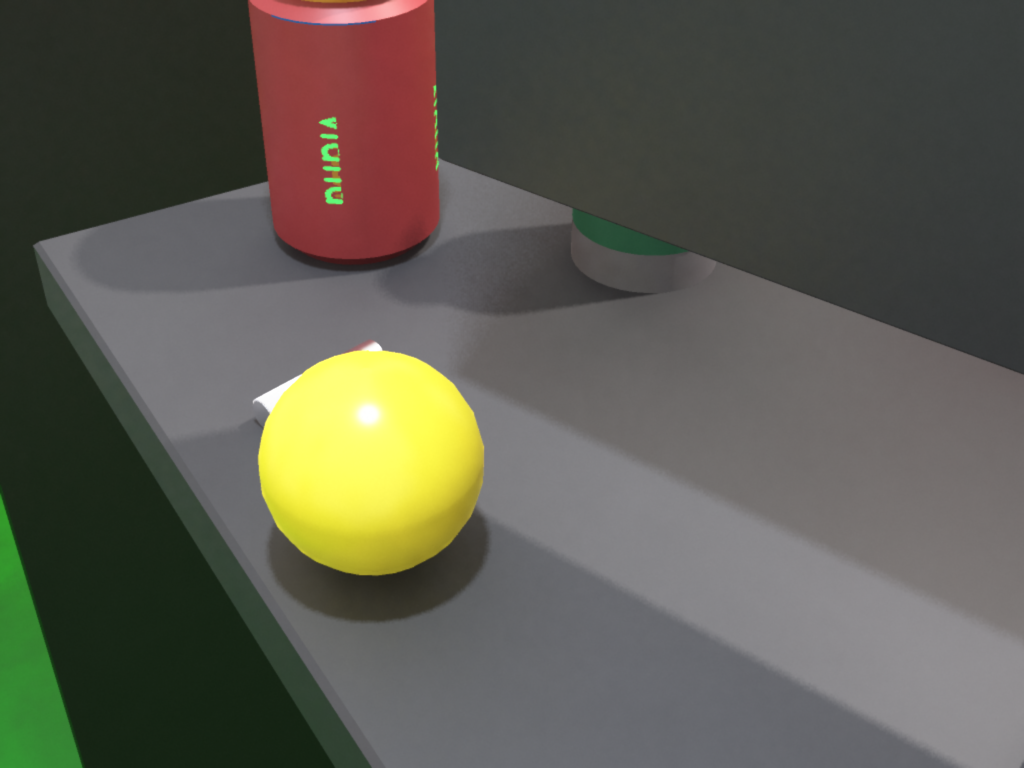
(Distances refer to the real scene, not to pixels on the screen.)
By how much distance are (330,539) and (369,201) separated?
0.538ft

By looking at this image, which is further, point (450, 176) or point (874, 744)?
point (450, 176)

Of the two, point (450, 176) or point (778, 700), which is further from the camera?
point (450, 176)

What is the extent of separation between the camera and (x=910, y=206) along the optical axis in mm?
270

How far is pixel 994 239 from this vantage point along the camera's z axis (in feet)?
0.858

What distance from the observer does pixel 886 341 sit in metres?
0.424

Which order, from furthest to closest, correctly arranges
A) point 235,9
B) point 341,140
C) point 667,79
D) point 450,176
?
1. point 235,9
2. point 450,176
3. point 341,140
4. point 667,79

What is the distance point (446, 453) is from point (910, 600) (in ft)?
0.412

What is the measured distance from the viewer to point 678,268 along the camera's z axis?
442mm

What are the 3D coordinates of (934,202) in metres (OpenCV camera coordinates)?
(0.087, -0.037, 0.266)

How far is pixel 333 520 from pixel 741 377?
0.517ft

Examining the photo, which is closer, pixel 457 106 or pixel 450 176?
pixel 457 106

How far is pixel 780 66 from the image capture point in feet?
0.894

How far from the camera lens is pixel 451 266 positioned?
0.459 meters

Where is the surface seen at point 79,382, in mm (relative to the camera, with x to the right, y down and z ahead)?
(-275, -1, 823)

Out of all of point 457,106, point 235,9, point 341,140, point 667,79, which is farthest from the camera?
point 235,9

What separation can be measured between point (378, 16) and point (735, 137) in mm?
159

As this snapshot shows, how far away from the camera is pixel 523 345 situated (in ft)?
1.379

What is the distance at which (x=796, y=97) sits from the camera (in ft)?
0.898

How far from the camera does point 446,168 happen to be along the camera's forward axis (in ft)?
1.702

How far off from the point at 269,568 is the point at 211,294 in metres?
0.137

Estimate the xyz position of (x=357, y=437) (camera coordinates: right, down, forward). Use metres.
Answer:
(-0.036, 0.012, 0.301)

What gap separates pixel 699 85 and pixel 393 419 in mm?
103
